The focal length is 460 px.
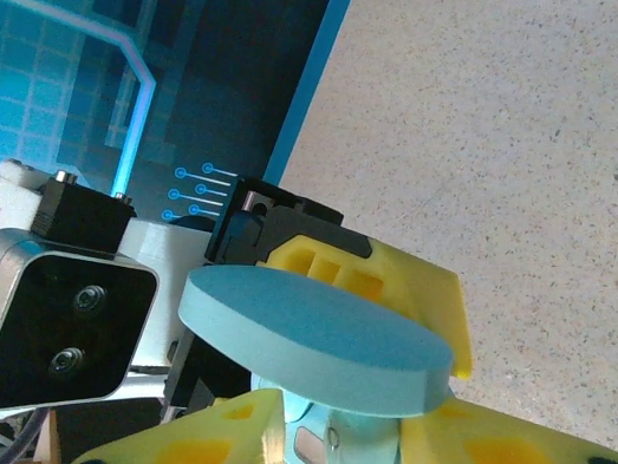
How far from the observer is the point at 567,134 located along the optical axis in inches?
14.22

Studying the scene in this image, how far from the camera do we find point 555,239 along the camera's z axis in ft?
1.164

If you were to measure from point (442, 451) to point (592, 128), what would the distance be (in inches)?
14.35

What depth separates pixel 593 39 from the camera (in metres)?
0.356

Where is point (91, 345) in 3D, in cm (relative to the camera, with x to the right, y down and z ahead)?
(-6.0, 3.1, 13.0)

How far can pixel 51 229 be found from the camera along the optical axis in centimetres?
12.6

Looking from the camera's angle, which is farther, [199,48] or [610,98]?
[199,48]

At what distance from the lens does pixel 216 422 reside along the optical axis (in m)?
0.075

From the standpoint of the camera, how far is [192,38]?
660mm

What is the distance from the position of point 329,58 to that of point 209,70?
0.576 feet

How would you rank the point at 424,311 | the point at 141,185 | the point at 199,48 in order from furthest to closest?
the point at 141,185 > the point at 199,48 > the point at 424,311

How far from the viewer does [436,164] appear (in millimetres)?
471

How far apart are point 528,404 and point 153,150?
59.4cm

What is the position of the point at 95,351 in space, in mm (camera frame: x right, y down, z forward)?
(-59, 33, 131)

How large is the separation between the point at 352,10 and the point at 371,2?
0.041m

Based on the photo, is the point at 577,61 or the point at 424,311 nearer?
the point at 424,311

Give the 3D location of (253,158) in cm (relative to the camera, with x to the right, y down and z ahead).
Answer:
(-9.1, -12.1, 77.9)

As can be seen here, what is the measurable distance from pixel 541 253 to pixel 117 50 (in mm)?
575

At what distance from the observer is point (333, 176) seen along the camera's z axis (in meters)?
0.616

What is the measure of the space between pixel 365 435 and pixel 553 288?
317mm

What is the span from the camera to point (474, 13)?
0.463m

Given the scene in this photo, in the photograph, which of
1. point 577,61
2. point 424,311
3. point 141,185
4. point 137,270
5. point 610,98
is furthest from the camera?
point 141,185

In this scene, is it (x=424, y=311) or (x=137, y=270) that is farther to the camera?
(x=137, y=270)
